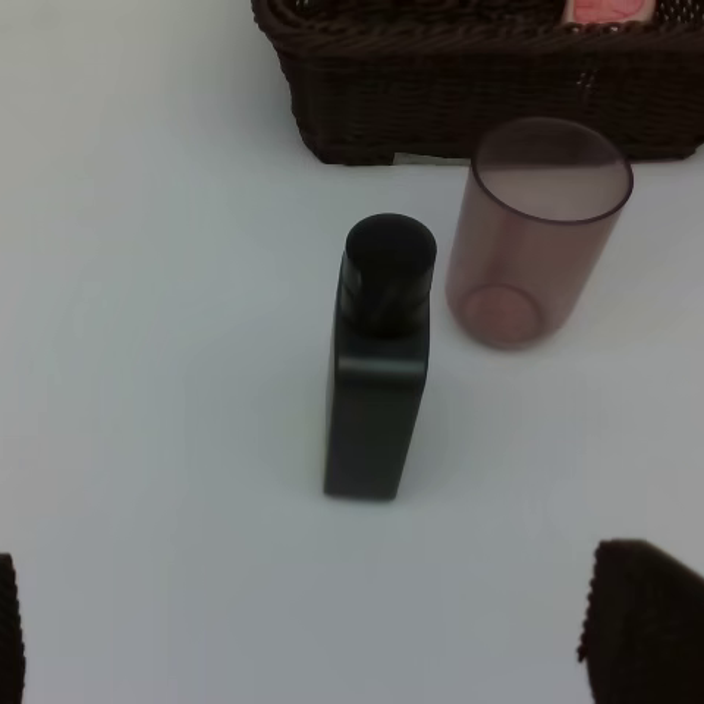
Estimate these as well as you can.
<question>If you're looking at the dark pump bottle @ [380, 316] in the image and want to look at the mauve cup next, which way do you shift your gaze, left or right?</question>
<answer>right</answer>
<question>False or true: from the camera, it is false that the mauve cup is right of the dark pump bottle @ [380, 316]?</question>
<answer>false</answer>
